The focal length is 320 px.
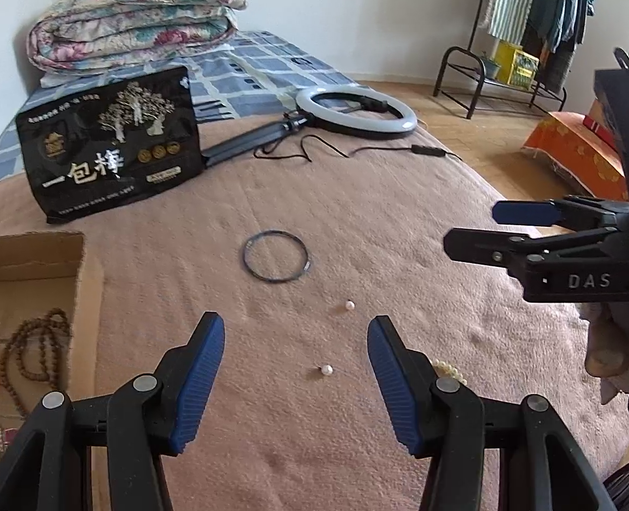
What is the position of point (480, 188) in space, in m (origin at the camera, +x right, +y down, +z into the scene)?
(0.287, -0.110, 0.498)

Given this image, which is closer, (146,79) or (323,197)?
(146,79)

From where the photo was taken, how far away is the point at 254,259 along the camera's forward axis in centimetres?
33.5

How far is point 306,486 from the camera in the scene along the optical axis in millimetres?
197

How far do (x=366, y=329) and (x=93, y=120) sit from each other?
390 millimetres

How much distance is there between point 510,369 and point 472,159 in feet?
4.102

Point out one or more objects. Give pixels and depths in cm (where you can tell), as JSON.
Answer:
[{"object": "folded floral quilt", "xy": [133, 25], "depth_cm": 70.7}, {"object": "cardboard box", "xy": [82, 286], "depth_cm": 21.3}, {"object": "dark blue bangle", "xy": [274, 256]}, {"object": "ring light", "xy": [355, 110]}, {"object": "black snack bag", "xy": [113, 149], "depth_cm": 33.0}, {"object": "clothes rack", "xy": [533, 12]}]

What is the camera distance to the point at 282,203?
1.321ft

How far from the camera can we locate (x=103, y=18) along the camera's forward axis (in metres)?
0.633

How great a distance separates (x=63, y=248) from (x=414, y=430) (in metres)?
0.325

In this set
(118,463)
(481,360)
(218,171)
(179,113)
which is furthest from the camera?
(218,171)

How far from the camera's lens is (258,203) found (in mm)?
397

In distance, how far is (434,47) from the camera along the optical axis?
177.8cm

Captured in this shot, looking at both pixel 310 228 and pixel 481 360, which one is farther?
pixel 310 228

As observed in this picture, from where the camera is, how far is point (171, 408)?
71mm

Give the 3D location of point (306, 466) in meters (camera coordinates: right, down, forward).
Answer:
(-0.004, 0.160, 0.208)

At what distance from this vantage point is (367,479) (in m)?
0.205

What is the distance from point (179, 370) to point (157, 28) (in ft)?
3.690
